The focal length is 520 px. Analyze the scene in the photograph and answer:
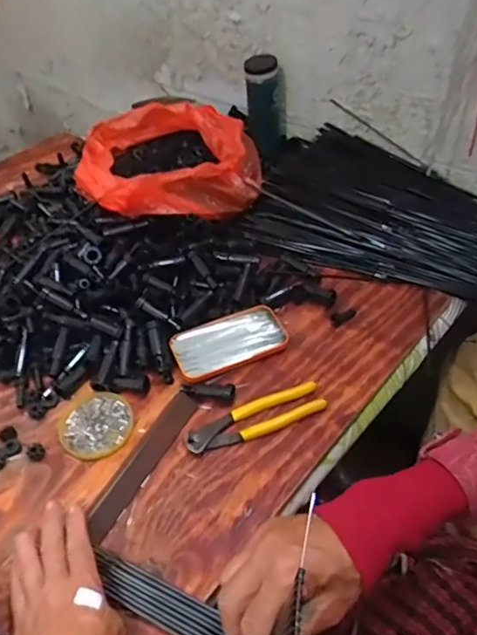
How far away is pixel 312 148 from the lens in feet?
3.171

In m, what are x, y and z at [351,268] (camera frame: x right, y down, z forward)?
(0.169, -0.073, 0.781)

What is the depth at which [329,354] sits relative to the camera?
68.4cm

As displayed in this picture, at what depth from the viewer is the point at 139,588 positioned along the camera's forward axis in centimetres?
48.3

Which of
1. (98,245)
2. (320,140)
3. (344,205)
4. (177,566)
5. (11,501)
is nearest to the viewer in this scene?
(177,566)

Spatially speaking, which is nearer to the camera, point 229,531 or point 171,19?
point 229,531

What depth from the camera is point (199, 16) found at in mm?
1059

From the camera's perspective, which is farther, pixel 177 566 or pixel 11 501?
pixel 11 501

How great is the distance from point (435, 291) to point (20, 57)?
1499 millimetres

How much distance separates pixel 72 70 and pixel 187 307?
1105mm

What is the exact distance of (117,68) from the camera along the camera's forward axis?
1351 mm

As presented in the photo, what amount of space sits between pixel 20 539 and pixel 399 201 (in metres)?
0.719

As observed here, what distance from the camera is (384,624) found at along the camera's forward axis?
61.2cm

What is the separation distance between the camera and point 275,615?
357mm

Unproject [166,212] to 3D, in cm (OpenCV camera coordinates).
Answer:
(-10.8, -15.8, 78.7)

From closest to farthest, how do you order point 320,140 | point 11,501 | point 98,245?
point 11,501 < point 98,245 < point 320,140

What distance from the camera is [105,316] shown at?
0.721 metres

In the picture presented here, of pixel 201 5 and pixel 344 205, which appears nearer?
pixel 344 205

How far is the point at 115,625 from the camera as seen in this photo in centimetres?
43.7

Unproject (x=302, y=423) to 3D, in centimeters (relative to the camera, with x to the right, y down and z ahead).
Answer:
(7.3, 12.2, 60.6)

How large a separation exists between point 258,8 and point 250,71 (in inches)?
5.63

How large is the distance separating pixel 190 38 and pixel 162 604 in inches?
42.06

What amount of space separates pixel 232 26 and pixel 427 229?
0.565 meters
